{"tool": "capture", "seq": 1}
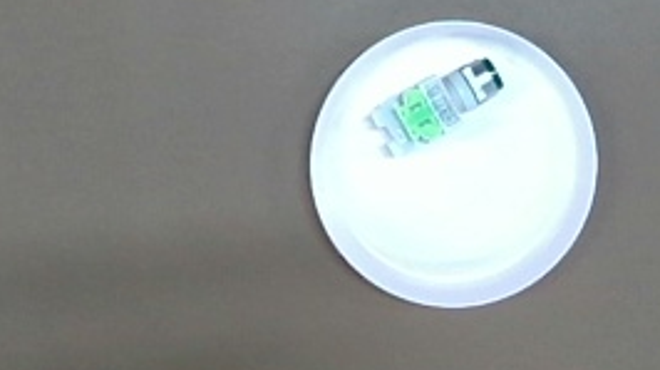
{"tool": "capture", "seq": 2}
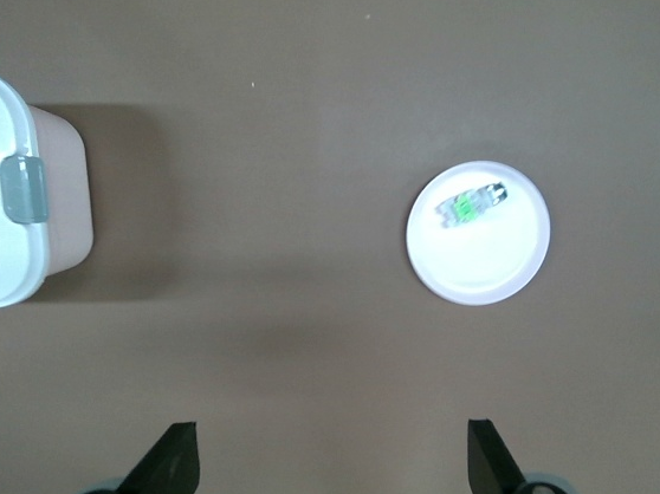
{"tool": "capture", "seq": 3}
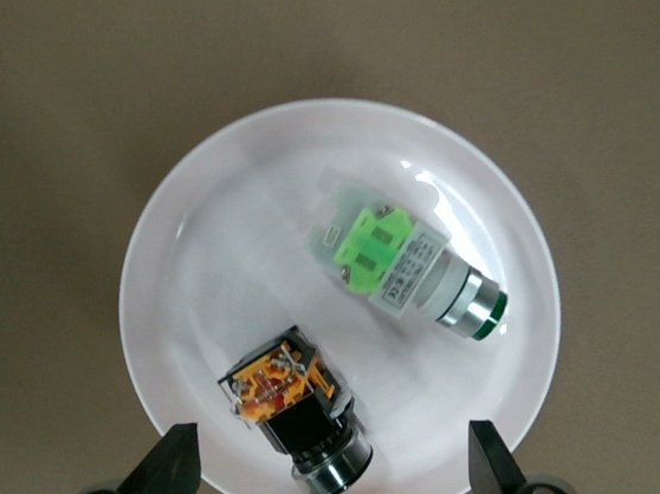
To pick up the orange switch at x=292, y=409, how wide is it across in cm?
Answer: 4.0
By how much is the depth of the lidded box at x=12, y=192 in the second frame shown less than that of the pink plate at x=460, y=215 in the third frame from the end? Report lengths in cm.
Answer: 19.0
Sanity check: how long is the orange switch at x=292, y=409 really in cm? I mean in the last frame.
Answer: 6.8
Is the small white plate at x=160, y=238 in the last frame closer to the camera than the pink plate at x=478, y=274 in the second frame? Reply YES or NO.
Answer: YES.
